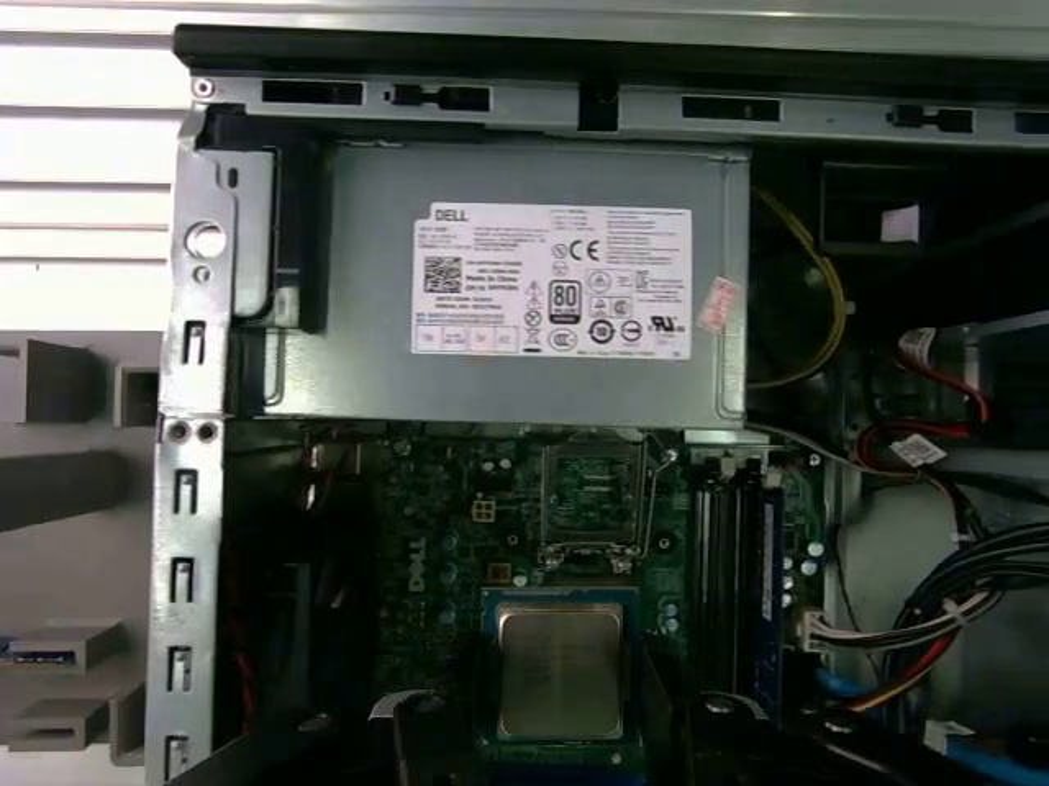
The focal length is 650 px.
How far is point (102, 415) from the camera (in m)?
0.326
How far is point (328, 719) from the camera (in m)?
0.103
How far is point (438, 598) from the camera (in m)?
0.319
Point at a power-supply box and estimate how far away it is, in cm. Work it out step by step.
Pixel: (541, 277)
Edges: (330, 276), (744, 288)
Apparent size = √((744 − 330)² + (288 − 276)²) = 414 px
Actual size ≈ 11.6 cm
Depth = focal length × actual size ÷ apparent size = 650 × 11.6 ÷ 414 = 18.2 cm
